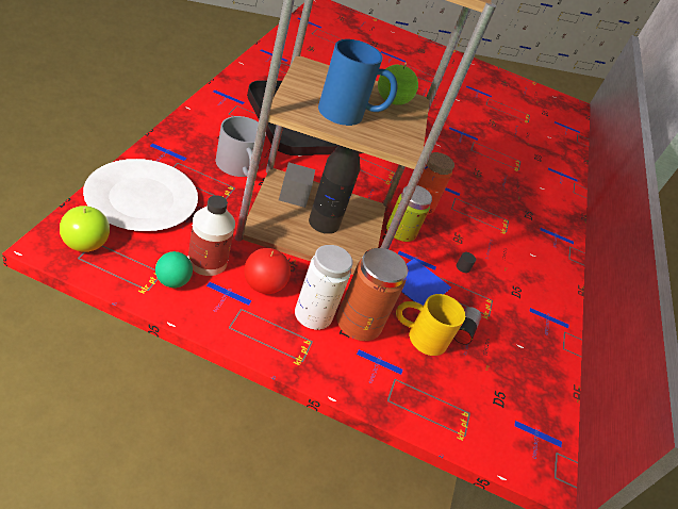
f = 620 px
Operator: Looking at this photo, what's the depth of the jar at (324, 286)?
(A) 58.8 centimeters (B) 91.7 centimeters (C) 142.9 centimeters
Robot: B
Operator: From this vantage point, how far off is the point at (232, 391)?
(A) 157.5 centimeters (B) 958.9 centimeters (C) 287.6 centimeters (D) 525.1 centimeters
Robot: A
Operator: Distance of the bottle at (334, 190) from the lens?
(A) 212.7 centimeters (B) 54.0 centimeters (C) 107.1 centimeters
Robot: C
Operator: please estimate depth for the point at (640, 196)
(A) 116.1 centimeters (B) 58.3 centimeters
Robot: A
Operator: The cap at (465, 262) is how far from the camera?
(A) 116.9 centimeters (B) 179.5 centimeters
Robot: A
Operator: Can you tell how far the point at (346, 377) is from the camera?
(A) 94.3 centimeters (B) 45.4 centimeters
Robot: A
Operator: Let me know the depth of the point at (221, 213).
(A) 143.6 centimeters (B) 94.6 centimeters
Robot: B
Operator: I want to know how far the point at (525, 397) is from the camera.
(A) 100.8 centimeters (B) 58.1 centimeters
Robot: A
